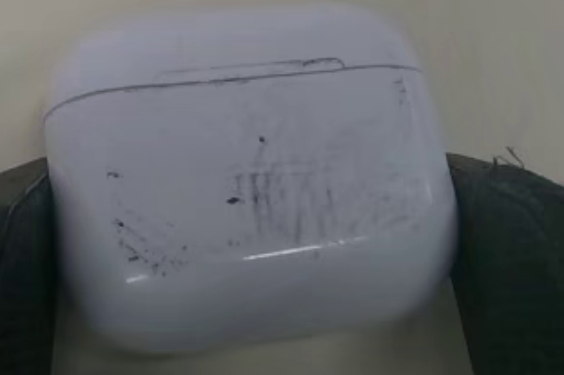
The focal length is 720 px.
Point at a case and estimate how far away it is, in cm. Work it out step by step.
Location: (249, 171)
Edges: (56, 202), (441, 143)
Apparent span = √((441 - 56)² + (202 - 143)²) = 389 px
Real span ≈ 4.7 cm
Distance from the camera = focal length × real span / apparent span = 720 × 4.7 / 389 = 8.7 cm
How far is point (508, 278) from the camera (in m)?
0.076
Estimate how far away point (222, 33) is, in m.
0.091
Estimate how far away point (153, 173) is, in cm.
8.3
